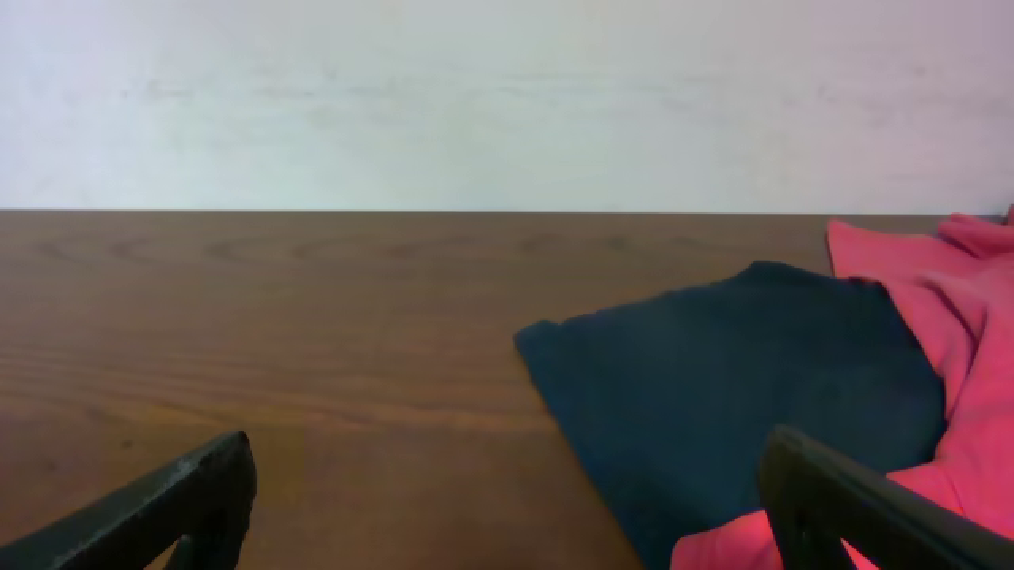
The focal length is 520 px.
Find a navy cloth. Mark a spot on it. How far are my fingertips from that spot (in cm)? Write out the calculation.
Where the fingertips would meet: pixel (501, 471), depth ≈ 9.5 cm
Navy cloth: pixel (674, 372), depth ≈ 35.1 cm
Forward = object depth - fingertip depth = 35.1 - 9.5 = 25.6 cm
Right of the fingertips ≈ 11.8 cm
Down from the fingertips ≈ 2.7 cm
Total distance = √(forward² + right² + down²) = √(25.6² + 11.8² + 2.7²) = 28.3 cm
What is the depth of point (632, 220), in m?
0.582
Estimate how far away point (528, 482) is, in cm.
28.8
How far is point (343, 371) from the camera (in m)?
0.370
